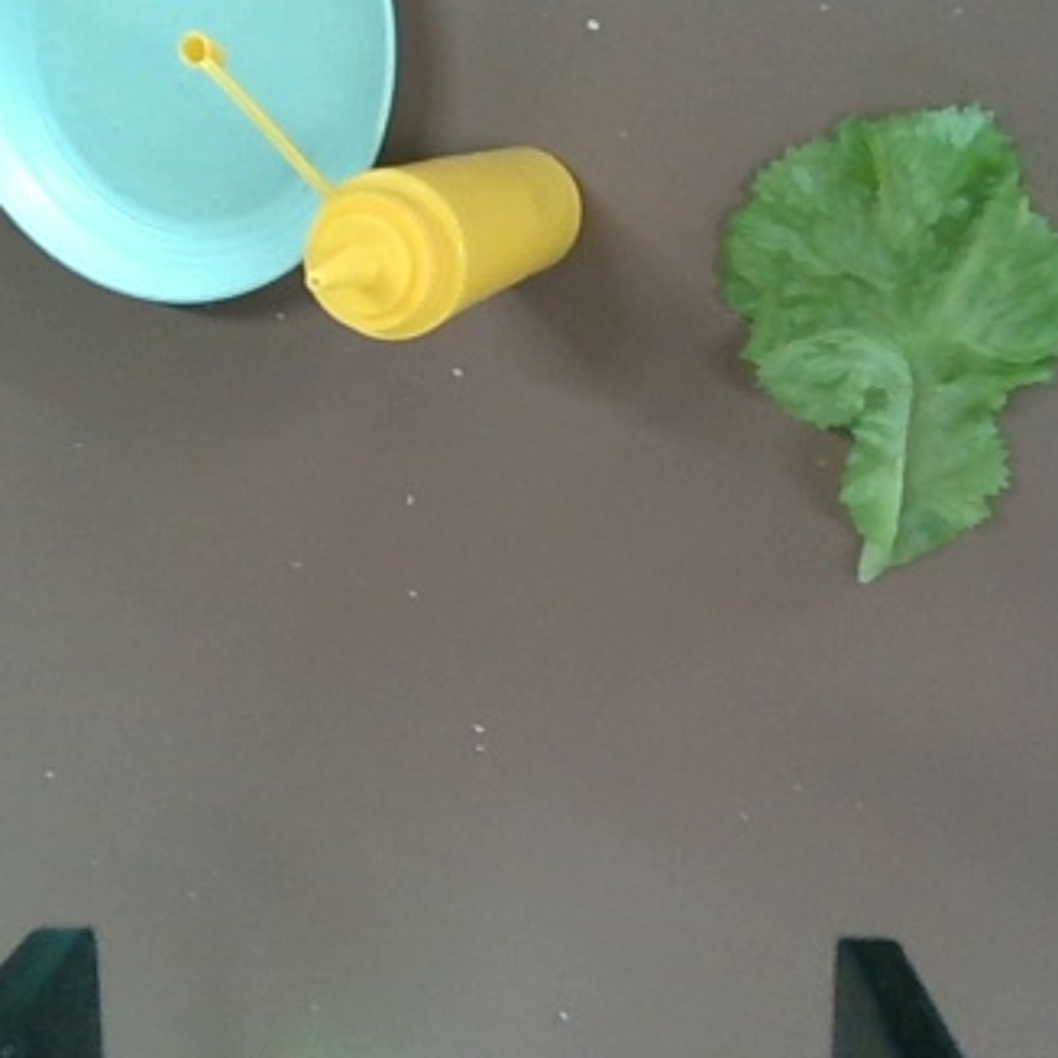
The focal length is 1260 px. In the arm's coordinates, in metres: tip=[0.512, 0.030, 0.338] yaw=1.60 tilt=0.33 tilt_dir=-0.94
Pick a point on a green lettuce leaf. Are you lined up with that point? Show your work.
Green lettuce leaf: pixel (901, 308)
Where the gripper would land: (763, 410)
Gap right in the picture ≈ 0.048 m
Gap up in the picture ≈ 0.042 m
Picture right, in the arm's axes = (cos(yaw), sin(yaw)) = (cos(1.60), sin(1.60)) = (-0.029, 1.000)
Picture up, in the arm's axes = (-sin(yaw), cos(yaw)) = (-1.000, -0.029)
Move = gap right · picture right + gap up · picture up = 0.048 · (-0.029, 1.000) + 0.042 · (-1.000, -0.029) = (-0.043, 0.047) m
New position = tip + move = (0.512, 0.030) + (-0.043, 0.047) = (0.469, 0.077) m
Distance to move = √((-0.043)² + 0.047²) = 0.064 m
Lined up (within 0.02 m)? 0.064 ≥ 0.02, so no
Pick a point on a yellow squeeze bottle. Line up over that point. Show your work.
Yellow squeeze bottle: pixel (454, 241)
Where the gripper would land: (763, 410)
Gap right in the picture ≈ -0.074 m
Gap up in the picture ≈ 0.074 m
Picture right, in the arm's axes = (cos(yaw), sin(yaw)) = (cos(1.60), sin(1.60)) = (-0.029, 1.000)
Picture up, in the arm's axes = (-sin(yaw), cos(yaw)) = (-1.000, -0.029)
Move = gap right · picture right + gap up · picture up = -0.074 · (-0.029, 1.000) + 0.074 · (-1.000, -0.029) = (-0.072, -0.076) m
New position = tip + move = (0.512, 0.030) + (-0.072, -0.076) = (0.440, -0.046) m
Distance to move = √((-0.072)² + (-0.076)²) = 0.105 m
Lined up before the move (within 0.02 m)? 0.105 ≥ 0.02, so no
